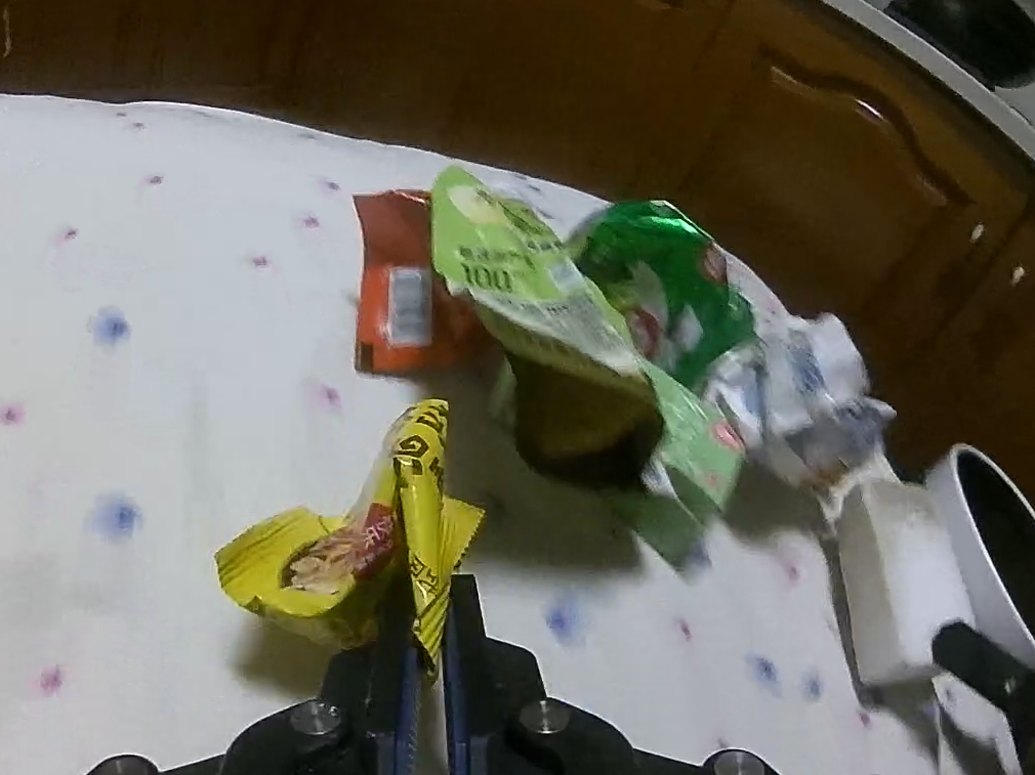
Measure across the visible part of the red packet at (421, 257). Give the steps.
Real size ~ 6.1 cm
Edge pixels: (421, 192), (422, 368)
Size in pixels = sqrt((422 - 421)**2 + (368 - 192)**2) = 176 px
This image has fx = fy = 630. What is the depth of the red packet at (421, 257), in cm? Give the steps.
Distance from the camera = focal length * real size / size in pixels = 630 * 6.1 / 176 = 21.8 cm
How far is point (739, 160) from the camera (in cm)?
68.9
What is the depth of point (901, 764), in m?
0.167
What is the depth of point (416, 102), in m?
1.066
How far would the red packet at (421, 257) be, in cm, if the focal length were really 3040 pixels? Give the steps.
Distance from the camera = focal length * real size / size in pixels = 3040 * 6.1 / 176 = 105.4 cm
